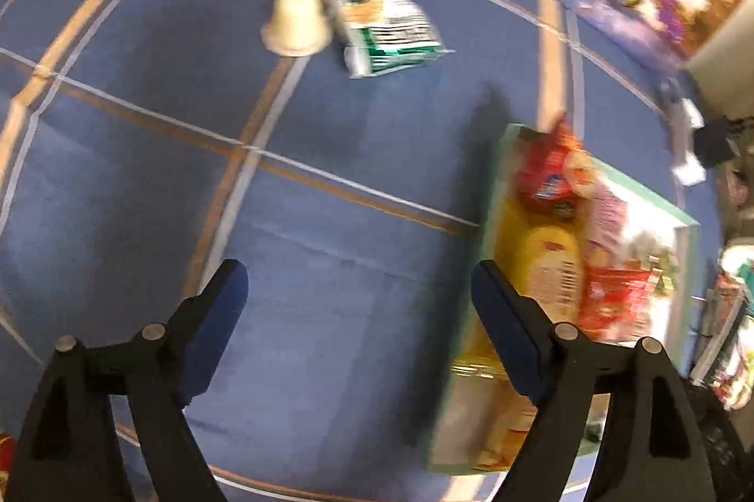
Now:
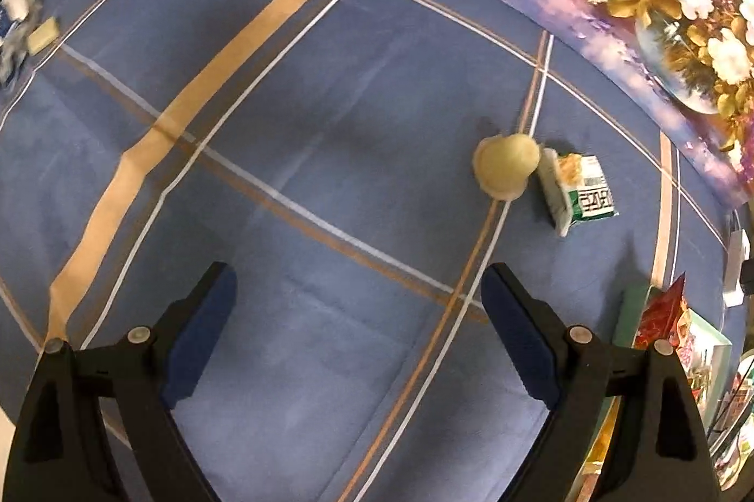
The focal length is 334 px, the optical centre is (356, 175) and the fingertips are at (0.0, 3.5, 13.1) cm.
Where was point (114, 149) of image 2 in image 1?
[9, 100]
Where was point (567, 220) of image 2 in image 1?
[361, 55]
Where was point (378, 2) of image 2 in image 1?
out of view
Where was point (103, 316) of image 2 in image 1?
[3, 221]
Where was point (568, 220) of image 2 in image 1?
[363, 56]
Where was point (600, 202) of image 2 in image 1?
[413, 37]
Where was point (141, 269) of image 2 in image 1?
[26, 179]
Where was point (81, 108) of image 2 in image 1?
out of view
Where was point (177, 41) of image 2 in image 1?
[52, 13]
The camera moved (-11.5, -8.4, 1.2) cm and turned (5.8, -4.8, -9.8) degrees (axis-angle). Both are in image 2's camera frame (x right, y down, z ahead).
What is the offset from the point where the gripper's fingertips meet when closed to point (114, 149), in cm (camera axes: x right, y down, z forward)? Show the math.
Same point in image 1: (9, 100)
Lens distortion: too large to triangulate
Depth by eye ≈ 19.5 cm
Right of the camera ≈ -17.7 cm
Down from the camera ≈ -1.9 cm
Offset = (right, down, depth) − fingertips = (-17.7, -1.9, 19.5) − (0.0, 3.5, 13.1) = (-17.7, -5.4, 6.4) cm
Is that point where the fingertips would close? no
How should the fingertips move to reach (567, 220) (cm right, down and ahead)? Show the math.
Same point in image 1: (361, 55)
Lens distortion: too large to triangulate
Depth by eye ≈ 19.3 cm
Right of the camera ≈ 14.4 cm
Down from the camera ≈ 3.1 cm
Offset = (right, down, depth) − fingertips = (14.4, 3.1, 19.3) − (0.0, 3.5, 13.1) = (14.4, -0.4, 6.2) cm
Is that point where the fingertips would close? no
